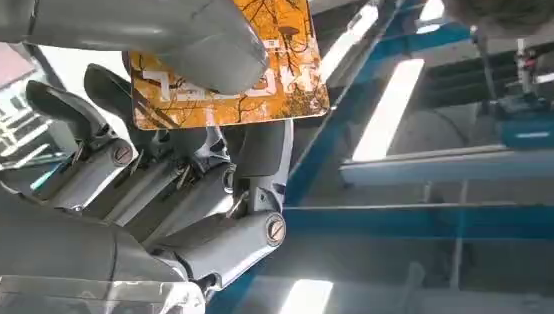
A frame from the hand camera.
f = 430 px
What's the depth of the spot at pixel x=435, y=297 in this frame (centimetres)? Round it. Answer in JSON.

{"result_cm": 199}

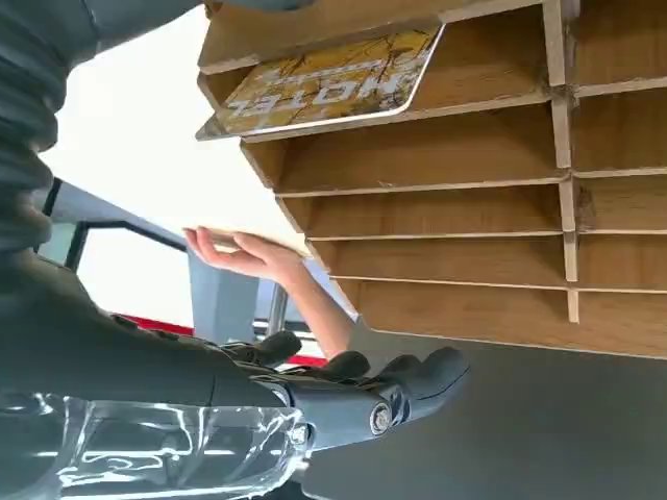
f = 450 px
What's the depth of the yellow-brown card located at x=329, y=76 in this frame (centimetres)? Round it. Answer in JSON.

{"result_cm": 11}

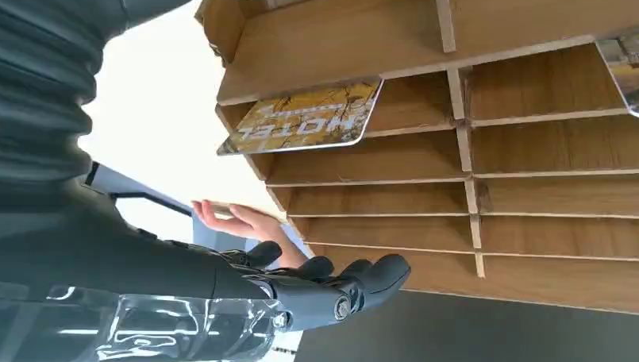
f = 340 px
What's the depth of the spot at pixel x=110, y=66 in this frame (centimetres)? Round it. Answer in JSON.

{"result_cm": 26}

